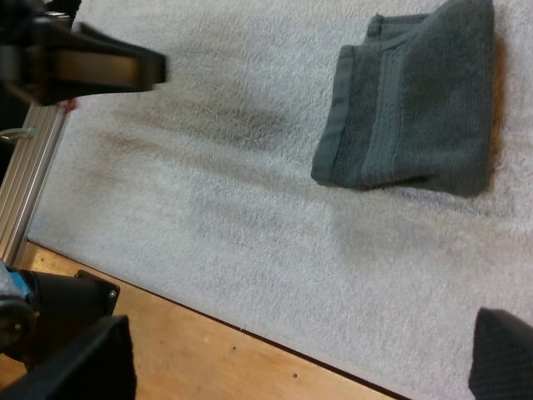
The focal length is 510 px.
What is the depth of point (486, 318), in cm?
10.0
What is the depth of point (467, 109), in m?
0.381
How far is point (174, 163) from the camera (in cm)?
58.3
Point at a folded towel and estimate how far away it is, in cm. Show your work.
Pixel: (416, 109)
Endpoints: (333, 88), (492, 99)
Span in the image = sqrt((492 - 333)^2 + (99 - 88)^2) = 159 px
Physical span: about 12.9 cm
Distance from the camera = focal length * physical span / span in the image = 510 * 12.9 / 159 = 41.4 cm
